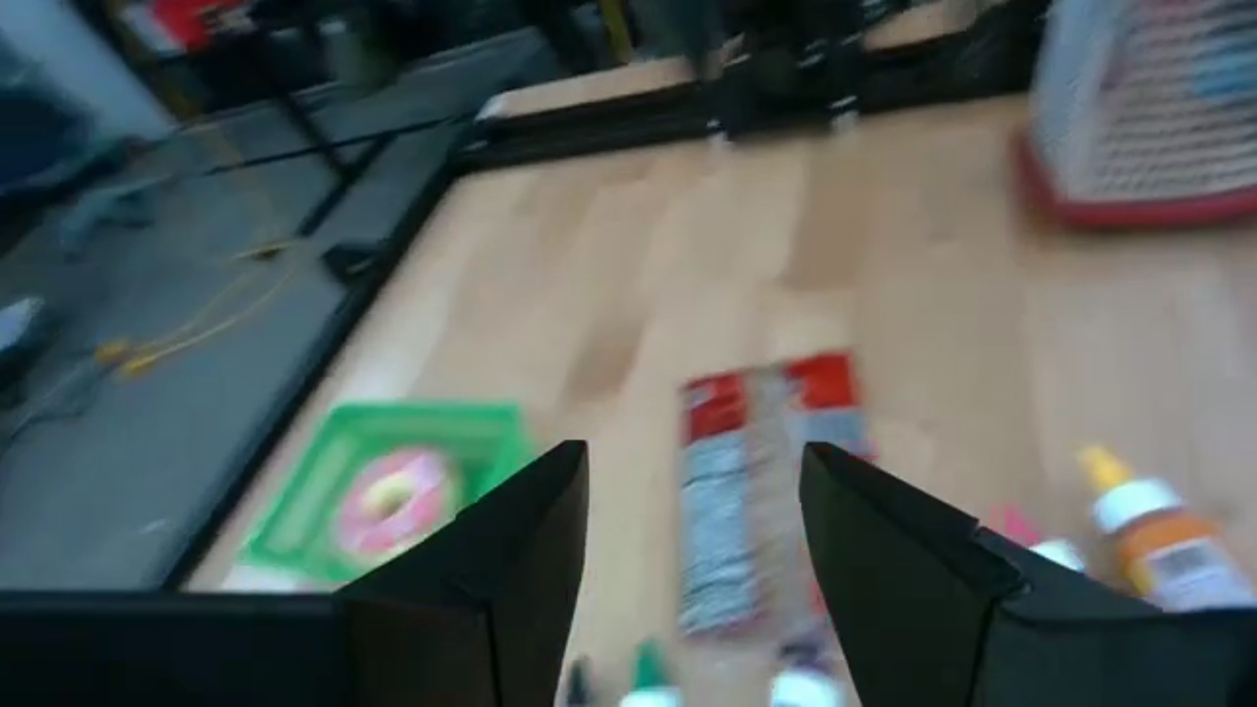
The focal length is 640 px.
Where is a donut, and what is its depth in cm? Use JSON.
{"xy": [395, 509], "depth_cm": 38.7}
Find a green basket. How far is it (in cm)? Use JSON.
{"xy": [478, 433], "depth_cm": 39.3}
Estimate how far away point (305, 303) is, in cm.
239.8
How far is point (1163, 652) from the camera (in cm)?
4.1
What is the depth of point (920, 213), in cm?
44.6
